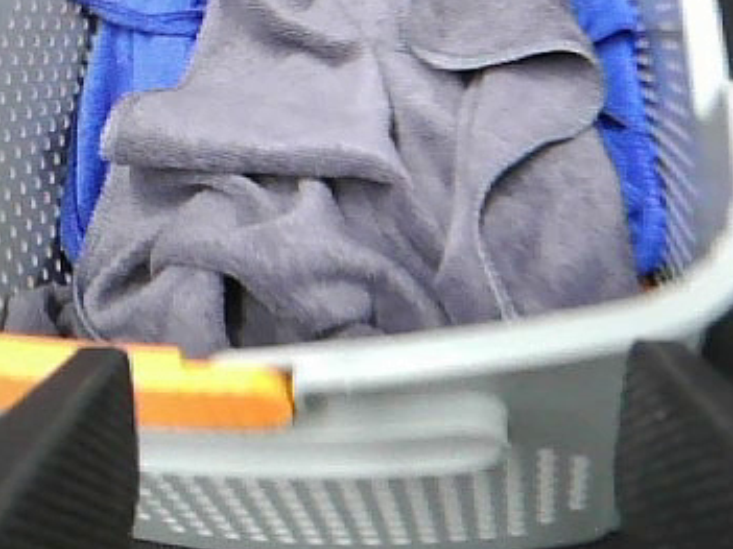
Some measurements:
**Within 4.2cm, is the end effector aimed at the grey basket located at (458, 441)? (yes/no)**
no

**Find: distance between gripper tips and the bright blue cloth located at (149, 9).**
approx. 36.5cm

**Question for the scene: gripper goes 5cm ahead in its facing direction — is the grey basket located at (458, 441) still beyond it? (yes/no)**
yes

